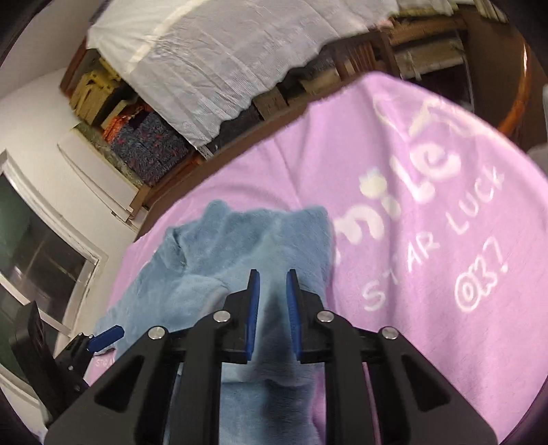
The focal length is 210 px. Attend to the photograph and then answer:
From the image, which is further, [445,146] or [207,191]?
[207,191]

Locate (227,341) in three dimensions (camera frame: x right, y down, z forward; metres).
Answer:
(-0.017, 0.044, 0.068)

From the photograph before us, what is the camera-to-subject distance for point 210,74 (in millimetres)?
798

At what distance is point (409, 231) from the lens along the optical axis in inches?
6.37

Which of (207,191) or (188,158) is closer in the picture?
(207,191)

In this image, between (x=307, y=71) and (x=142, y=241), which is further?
(x=307, y=71)

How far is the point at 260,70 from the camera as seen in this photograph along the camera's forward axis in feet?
2.658

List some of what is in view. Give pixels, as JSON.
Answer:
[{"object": "window", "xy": [34, 240]}]

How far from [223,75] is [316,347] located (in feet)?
3.586

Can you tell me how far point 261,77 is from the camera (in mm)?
839

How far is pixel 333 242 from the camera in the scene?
198 millimetres

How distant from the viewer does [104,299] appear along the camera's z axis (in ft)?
3.021

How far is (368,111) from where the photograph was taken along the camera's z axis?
0.981ft

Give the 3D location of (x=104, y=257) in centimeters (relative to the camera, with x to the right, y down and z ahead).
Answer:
(-108.3, 22.3, 102.8)

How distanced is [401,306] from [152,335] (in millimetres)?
163

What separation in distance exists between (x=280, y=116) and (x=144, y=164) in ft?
4.186

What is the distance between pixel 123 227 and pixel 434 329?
63.13 inches

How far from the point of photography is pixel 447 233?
138 mm
